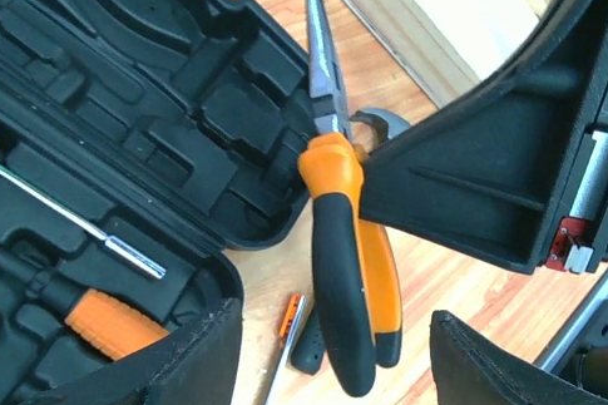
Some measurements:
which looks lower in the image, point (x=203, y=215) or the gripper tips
The gripper tips

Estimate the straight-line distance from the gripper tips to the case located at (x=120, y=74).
225 millimetres

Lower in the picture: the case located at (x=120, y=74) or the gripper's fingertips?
The gripper's fingertips

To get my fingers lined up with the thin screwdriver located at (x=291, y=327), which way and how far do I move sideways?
Left 30 millimetres

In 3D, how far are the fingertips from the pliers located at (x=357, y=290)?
16 millimetres

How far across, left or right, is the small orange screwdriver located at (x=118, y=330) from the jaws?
Left 106 millimetres

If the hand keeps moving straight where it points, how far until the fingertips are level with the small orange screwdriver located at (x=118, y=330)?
40 millimetres

